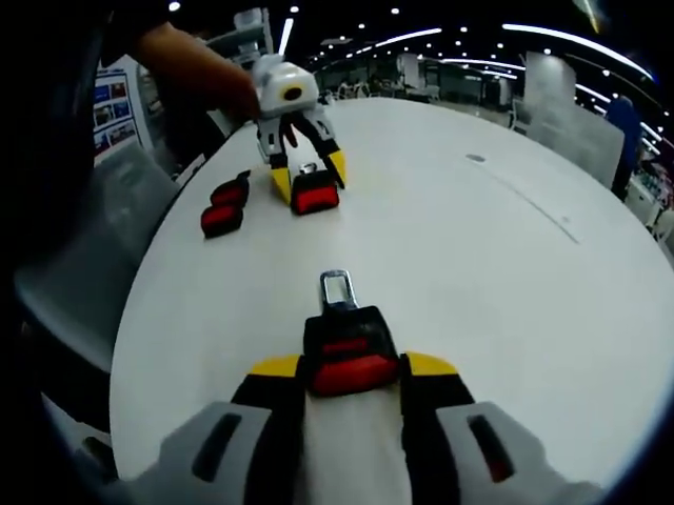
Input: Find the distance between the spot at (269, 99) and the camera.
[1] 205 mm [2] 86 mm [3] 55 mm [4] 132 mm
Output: 1
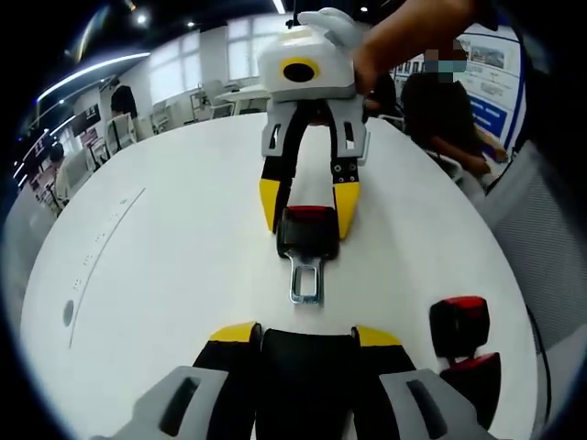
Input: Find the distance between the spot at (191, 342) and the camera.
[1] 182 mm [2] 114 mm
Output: 2
